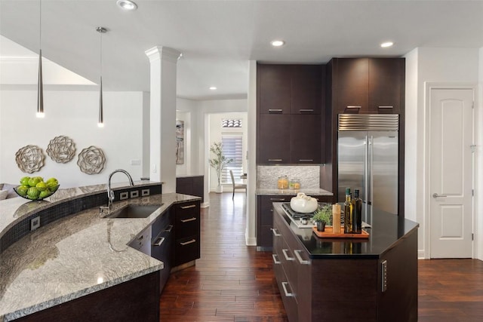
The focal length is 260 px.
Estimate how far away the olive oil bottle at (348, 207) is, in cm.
166.1
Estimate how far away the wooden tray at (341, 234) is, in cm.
163.6
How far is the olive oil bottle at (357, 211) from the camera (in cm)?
165.9
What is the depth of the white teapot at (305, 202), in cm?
219.1
